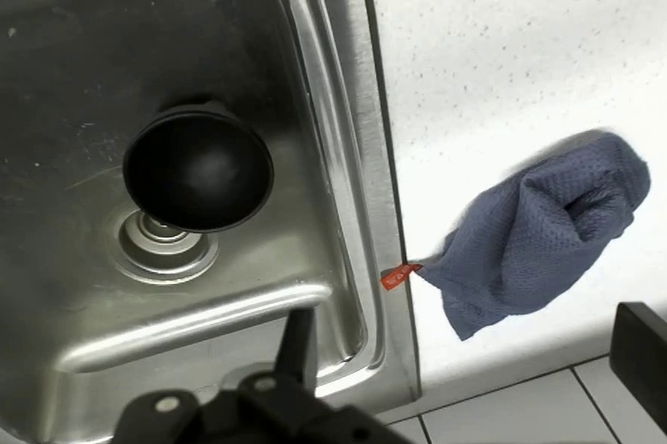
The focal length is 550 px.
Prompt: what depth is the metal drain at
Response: 24.2 inches

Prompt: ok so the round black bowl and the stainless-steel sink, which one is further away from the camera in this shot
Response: the round black bowl

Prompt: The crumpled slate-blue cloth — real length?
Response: 8.4 inches

